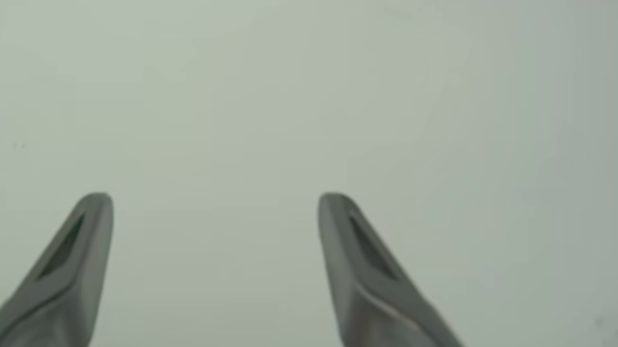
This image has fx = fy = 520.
what depth is pixel [183, 87] at
(1) 11.7 in (2) 16.6 in (3) 33.6 in (4) 23.6 in
4
what depth is pixel [491, 159] at
(1) 6.0 in (2) 24.0 in (3) 12.0 in
2
what depth is pixel [228, 238] at
(1) 43.4 in (2) 13.6 in (3) 24.3 in
3
what depth is pixel [171, 53] at
(1) 86.2 in (2) 23.5 in (3) 45.0 in (4) 12.2 in
2
